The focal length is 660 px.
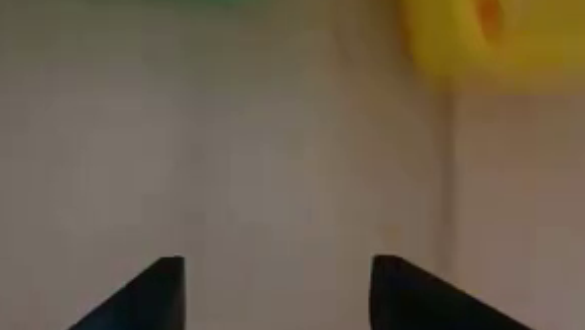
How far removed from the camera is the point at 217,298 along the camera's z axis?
0.17 meters

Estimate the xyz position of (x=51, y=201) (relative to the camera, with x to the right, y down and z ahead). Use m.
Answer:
(-0.062, 0.009, 0.162)

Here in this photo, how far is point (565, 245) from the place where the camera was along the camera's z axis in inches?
7.42

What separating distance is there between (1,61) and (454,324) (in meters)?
0.14

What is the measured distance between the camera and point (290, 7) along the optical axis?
0.600 feet

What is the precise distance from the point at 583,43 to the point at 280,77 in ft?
0.28

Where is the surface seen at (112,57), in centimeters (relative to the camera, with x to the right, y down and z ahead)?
(-4.8, -2.9, 17.1)

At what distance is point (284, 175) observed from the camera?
17.6 centimetres

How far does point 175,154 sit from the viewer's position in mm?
171

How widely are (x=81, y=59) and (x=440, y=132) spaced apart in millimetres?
99

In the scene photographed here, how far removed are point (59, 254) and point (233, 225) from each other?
4.5 centimetres

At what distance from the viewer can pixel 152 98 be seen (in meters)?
0.17

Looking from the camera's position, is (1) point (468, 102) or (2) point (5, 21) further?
(1) point (468, 102)

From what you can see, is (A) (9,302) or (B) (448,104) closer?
(A) (9,302)

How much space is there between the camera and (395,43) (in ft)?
0.61

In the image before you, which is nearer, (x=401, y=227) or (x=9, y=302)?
(x=9, y=302)

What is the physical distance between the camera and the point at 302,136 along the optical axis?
0.18m

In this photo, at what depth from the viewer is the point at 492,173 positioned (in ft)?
0.61

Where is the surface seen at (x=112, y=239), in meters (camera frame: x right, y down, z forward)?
(-0.046, 0.019, 0.164)

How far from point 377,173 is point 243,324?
0.177ft

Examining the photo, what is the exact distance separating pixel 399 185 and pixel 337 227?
0.02m
